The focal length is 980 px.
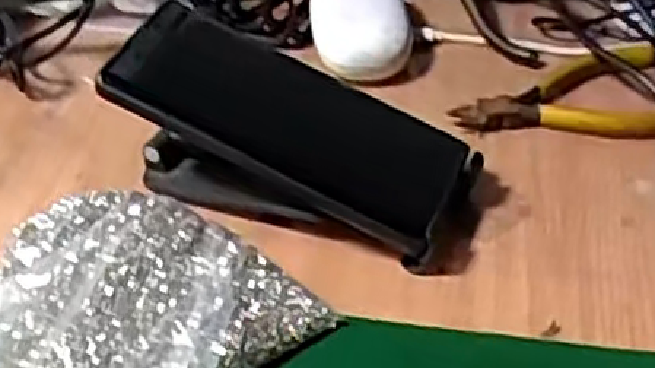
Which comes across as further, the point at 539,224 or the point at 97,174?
the point at 97,174

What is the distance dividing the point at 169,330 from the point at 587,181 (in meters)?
0.223

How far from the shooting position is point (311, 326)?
1.303ft

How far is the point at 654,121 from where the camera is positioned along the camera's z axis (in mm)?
503

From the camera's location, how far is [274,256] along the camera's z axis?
1.491ft

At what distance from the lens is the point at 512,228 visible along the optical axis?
45.5 centimetres

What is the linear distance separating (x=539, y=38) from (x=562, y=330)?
23.1 cm

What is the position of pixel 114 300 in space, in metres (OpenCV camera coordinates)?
(-0.084, 0.046, 0.381)

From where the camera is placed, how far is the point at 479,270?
1.414 feet

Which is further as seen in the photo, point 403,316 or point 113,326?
point 403,316

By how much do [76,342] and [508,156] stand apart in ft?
0.774

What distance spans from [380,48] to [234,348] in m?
0.227

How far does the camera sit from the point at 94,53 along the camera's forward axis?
60.9cm

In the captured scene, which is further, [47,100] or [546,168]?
[47,100]

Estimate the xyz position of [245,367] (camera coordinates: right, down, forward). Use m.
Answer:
(-0.032, 0.071, 0.379)

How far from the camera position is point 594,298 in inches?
16.44

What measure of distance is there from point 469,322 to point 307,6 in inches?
10.20

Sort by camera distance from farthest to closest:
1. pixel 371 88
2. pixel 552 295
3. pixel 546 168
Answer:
pixel 371 88, pixel 546 168, pixel 552 295

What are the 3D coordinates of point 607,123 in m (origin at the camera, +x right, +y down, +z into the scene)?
(0.140, -0.030, 0.506)

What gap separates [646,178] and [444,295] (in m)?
0.132

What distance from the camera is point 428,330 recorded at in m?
0.403

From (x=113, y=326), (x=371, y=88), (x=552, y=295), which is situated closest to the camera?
(x=113, y=326)

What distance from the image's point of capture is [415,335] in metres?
0.402
